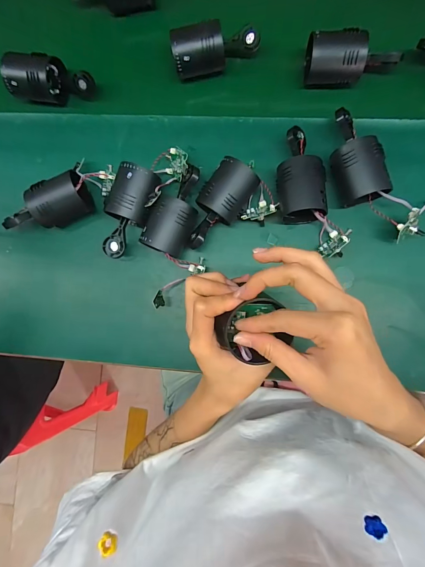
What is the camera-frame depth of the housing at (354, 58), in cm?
39.2
